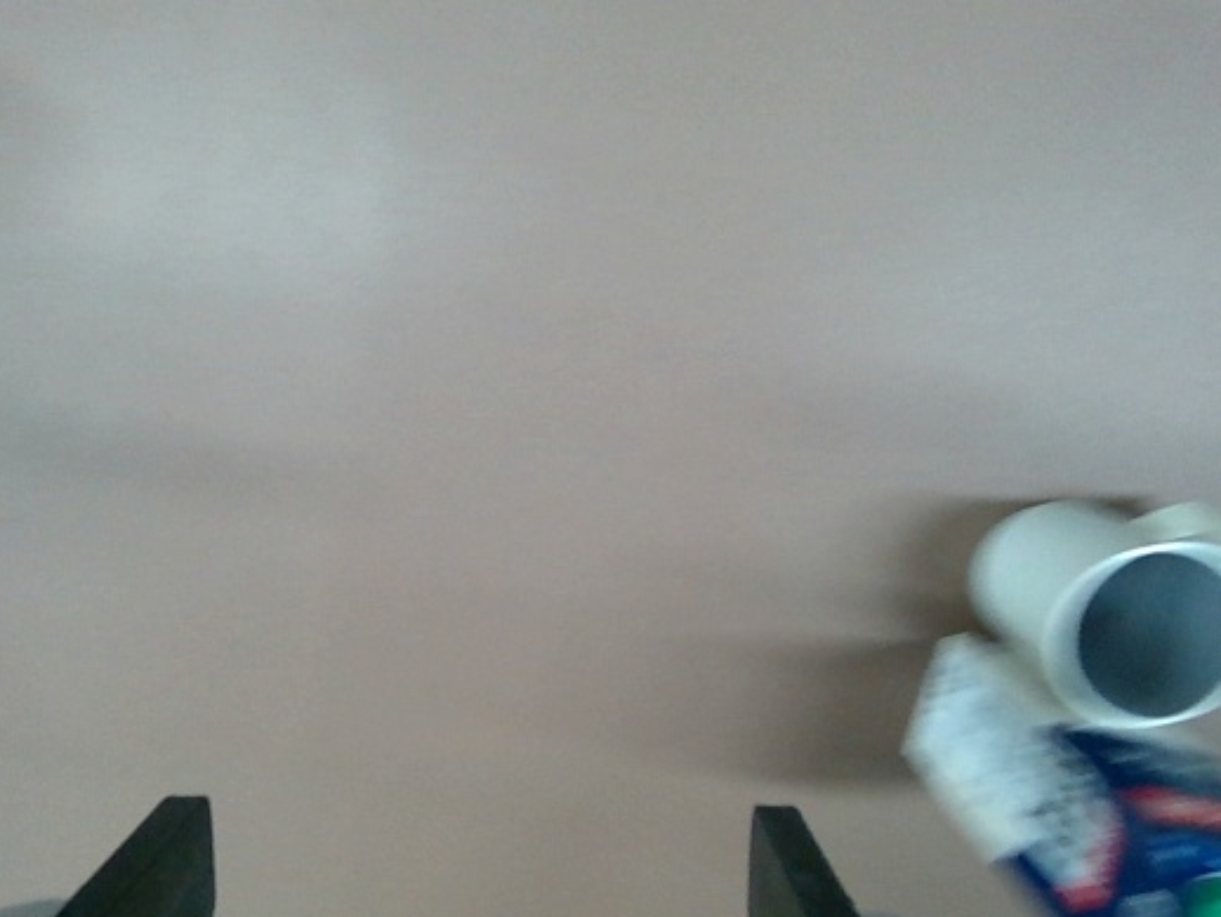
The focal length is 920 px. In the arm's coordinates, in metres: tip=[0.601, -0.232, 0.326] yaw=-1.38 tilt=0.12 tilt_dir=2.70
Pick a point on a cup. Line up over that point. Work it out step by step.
Cup: pixel (1144, 623)
Spot straight below the gripper: (565, 510)
Gap right in the picture: about 0.283 m
Gap up in the picture: about -0.052 m
Picture right, in the arm's axes = (cos(yaw), sin(yaw)) = (cos(-1.38), sin(-1.38)) = (0.190, -0.982)
Picture up, in the arm's axes = (-sin(yaw), cos(yaw)) = (0.982, 0.190)
Move = gap right * picture right + gap up * picture up = 0.283 * (0.190, -0.982) + (-0.052) * (0.982, 0.190) = (0.003, -0.288) m
Target = tip + move = (0.601, -0.232) + (0.003, -0.288) = (0.604, -0.520) m
Distance to move = sqrt(0.003^2 + (-0.288)^2) = 0.288 m
Lined up before moving (within 0.02 m)? 0.288 >= 0.02, so no
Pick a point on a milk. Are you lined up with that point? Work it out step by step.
Milk: pixel (1144, 859)
Spot straight below the gripper: (565, 510)
Gap right in the picture: about 0.219 m
Gap up in the picture: about -0.101 m
Picture right, in the arm's axes = (cos(yaw), sin(yaw)) = (cos(-1.38), sin(-1.38)) = (0.190, -0.982)
Picture up, in the arm's axes = (-sin(yaw), cos(yaw)) = (0.982, 0.190)
Move = gap right * picture right + gap up * picture up = 0.219 * (0.190, -0.982) + (-0.101) * (0.982, 0.190) = (-0.058, -0.234) m
Target = tip + move = (0.601, -0.232) + (-0.058, -0.234) = (0.543, -0.466) m
Distance to move = sqrt((-0.058)^2 + (-0.234)^2) = 0.241 m
Lined up (within 0.02 m)? 0.241 >= 0.02, so no
